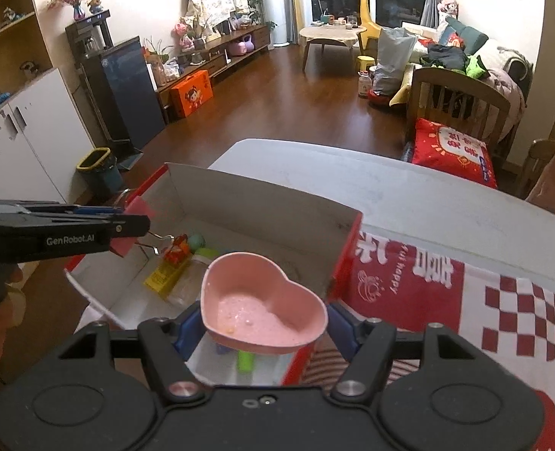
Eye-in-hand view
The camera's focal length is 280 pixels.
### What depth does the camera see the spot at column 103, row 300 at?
32.7 cm

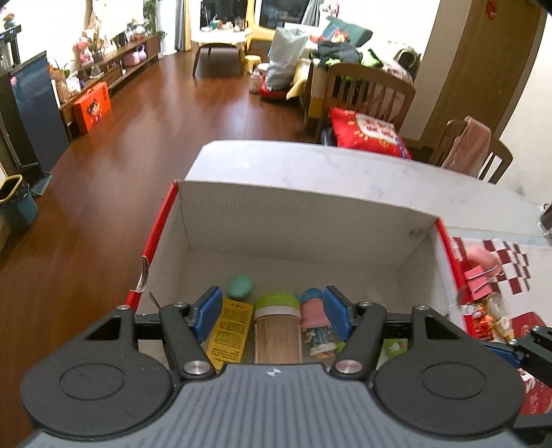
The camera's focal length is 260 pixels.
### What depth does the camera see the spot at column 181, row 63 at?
300.1 cm

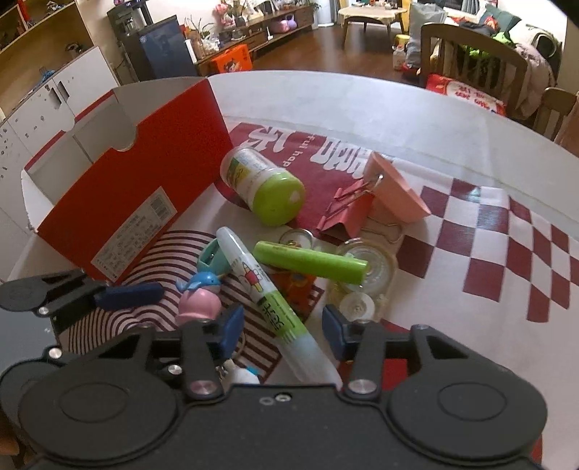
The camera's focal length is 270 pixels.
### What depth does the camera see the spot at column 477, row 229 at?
19.3 cm

